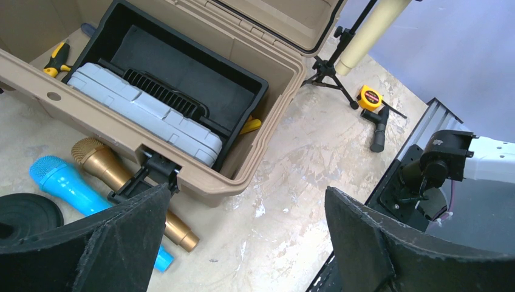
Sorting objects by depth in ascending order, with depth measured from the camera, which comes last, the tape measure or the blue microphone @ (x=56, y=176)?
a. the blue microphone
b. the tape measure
b
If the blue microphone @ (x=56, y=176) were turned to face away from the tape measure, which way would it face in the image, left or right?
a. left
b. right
a
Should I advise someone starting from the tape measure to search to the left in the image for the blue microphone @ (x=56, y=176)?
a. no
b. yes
b
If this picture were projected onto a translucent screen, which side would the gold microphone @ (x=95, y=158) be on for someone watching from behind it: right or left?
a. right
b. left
a
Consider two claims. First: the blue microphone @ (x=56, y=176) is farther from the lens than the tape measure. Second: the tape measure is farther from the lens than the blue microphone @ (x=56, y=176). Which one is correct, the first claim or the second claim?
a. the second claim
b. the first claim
a
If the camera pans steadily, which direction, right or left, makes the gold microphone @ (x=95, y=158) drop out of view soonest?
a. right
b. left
a
